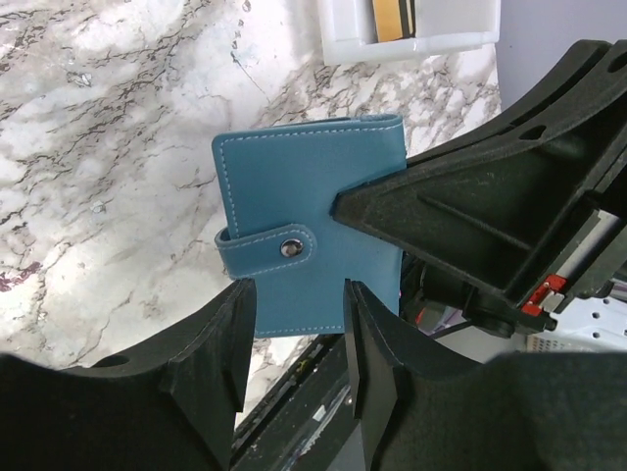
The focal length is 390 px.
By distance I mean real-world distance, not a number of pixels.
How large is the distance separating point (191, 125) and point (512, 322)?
34.7cm

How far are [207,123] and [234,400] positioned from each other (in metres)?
0.196

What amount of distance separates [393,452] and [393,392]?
1.4 centimetres

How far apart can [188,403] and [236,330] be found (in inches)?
1.69

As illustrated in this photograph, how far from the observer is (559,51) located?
500 mm

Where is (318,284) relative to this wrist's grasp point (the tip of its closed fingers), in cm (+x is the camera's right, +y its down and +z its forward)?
(0.8, 0.1, 2.9)

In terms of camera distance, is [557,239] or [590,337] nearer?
[557,239]

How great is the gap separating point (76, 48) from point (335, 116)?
20.0 cm

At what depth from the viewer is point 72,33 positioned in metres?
0.197

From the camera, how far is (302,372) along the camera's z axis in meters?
0.377

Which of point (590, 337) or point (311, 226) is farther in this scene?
point (590, 337)

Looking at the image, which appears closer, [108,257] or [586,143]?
[586,143]

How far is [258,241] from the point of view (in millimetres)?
164

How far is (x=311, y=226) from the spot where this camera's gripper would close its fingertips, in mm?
30

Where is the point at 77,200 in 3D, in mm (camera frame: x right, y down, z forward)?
(-134, -22, 214)

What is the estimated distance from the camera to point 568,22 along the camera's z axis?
475 mm

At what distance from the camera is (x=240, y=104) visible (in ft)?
0.895

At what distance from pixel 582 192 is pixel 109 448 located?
0.158m

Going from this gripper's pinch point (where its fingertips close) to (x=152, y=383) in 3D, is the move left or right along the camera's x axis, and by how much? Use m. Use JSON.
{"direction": "left", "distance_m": 0.019}

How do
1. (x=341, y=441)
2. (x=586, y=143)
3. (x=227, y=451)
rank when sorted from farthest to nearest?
(x=341, y=441), (x=586, y=143), (x=227, y=451)

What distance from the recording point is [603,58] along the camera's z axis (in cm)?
13.7

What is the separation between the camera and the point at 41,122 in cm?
19.5

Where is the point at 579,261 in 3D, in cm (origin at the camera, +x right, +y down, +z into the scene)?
(10.0, 0.8, 14.4)

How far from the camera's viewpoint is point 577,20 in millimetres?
468

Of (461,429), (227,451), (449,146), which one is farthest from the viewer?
(449,146)

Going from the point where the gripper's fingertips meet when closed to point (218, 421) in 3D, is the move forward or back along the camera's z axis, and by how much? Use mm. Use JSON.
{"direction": "back", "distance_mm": 50}

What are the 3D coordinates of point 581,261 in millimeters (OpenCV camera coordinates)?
(100, 8, 144)
